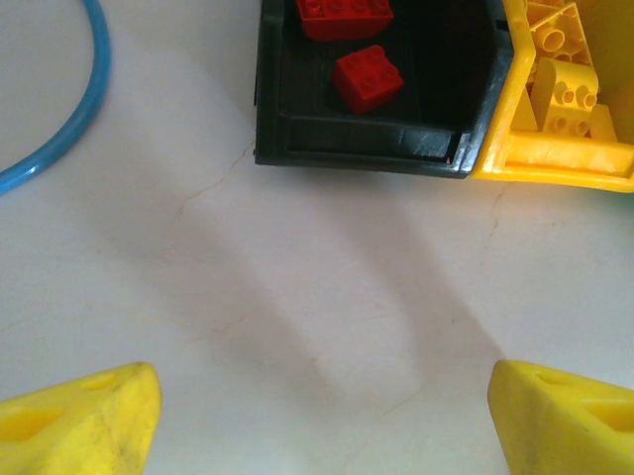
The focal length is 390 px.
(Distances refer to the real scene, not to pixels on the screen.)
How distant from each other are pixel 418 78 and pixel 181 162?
0.543 feet

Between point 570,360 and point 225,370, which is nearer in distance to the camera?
point 225,370

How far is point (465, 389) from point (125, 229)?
19.8 centimetres

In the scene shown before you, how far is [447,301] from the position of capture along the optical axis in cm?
22.3

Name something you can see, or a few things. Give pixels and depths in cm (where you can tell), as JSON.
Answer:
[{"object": "blue cable", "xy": [69, 130]}, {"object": "yellow bin", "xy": [555, 159], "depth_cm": 22.3}, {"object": "black bin", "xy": [357, 152], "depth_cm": 20.4}]

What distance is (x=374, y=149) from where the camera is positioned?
205 mm

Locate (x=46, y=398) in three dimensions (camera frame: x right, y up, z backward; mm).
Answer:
(-52, -31, -74)

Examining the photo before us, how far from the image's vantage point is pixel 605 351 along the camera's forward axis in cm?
23.4

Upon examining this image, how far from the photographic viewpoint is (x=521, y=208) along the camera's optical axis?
255 millimetres

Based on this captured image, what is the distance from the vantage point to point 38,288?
182 millimetres

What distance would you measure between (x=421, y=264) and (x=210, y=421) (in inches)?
5.46

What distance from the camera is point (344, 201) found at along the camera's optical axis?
0.754 ft

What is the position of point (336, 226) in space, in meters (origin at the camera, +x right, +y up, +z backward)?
(0.011, 0.006, -0.224)

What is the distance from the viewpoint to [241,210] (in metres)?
0.215

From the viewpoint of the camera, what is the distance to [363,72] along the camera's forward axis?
0.770 ft

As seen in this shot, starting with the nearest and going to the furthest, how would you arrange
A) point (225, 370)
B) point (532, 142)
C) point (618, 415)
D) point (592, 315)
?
point (618, 415), point (225, 370), point (532, 142), point (592, 315)

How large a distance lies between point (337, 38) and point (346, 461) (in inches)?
9.94

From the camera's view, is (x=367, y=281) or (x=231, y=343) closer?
(x=231, y=343)
